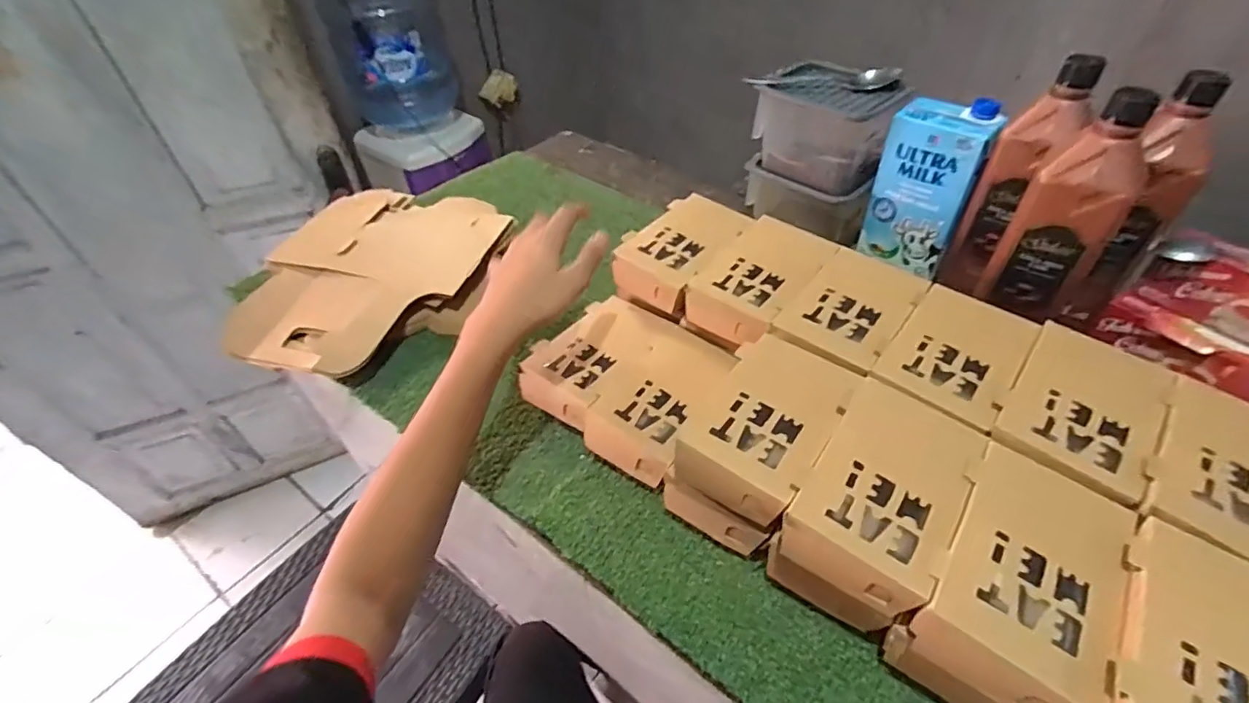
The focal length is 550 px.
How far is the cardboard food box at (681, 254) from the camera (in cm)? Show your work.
Endpoints: (711, 199), (633, 302)
Real size ≈ 14.2 cm
Size in the image = √((711 − 633)² + (302 − 199)²) = 129 px
Distance from the camera = focal length × real size ÷ size in the image = 550 × 14.2 ÷ 129 = 60.5 cm
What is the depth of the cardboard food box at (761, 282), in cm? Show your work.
Endpoints: (797, 227), (703, 334)
Real size ≈ 14.4 cm
Size in the image = √((797 − 703)² + (334 − 227)²) = 142 px
Distance from the camera = focal length × real size ÷ size in the image = 550 × 14.4 ÷ 142 = 55.8 cm
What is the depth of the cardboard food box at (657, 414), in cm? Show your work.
Endpoints: (695, 336), (612, 466)
Real size ≈ 14.7 cm
Size in the image = √((695 − 612)² + (466 − 336)²) = 154 px
Distance from the camera = focal length × real size ÷ size in the image = 550 × 14.7 ÷ 154 = 52.5 cm
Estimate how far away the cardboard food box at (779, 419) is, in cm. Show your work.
Endpoints: (804, 349), (713, 501)
Real size ≈ 14.0 cm
Size in the image = √((804 − 713)² + (501 − 349)²) = 177 px
Distance from the camera = focal length × real size ÷ size in the image = 550 × 14.0 ÷ 177 = 43.5 cm
